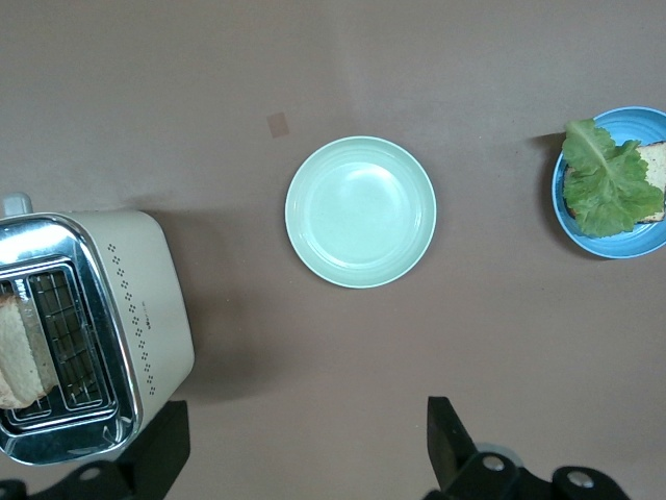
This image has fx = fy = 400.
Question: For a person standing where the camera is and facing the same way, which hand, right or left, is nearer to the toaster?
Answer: left

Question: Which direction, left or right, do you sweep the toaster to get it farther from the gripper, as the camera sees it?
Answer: left

